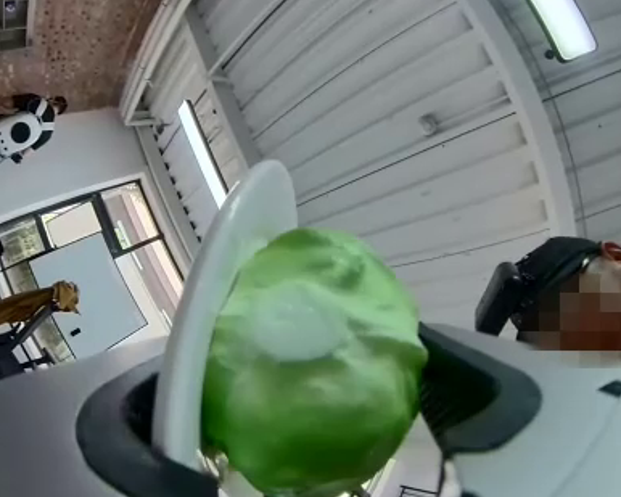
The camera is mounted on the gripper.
Query: How far is pixel column 195, row 36 from me, looking through this camera?
Result: about 1.62 m
Query: Quick one: depth of pixel column 316, row 176?
Result: about 1.84 m
Query: Looking at this photo, would you say pixel column 197, row 92 is nearer to the camera than pixel column 367, row 108? Reply YES or NO.
Result: NO
Query: please estimate depth for pixel column 100, row 261
Result: about 2.15 m
Query: Distance, pixel column 367, row 108 to pixel column 195, row 36?
Result: about 1.82 m
Query: Which is closer to the camera if you compare pixel column 134, row 256 and pixel column 106, row 288?
Result: pixel column 106, row 288
Query: Please estimate how far pixel column 197, row 92 lies from pixel column 134, row 256.
Result: about 2.32 m
Query: I'm wondering how far pixel column 106, row 288 is from pixel column 316, row 176.
Result: about 2.47 m
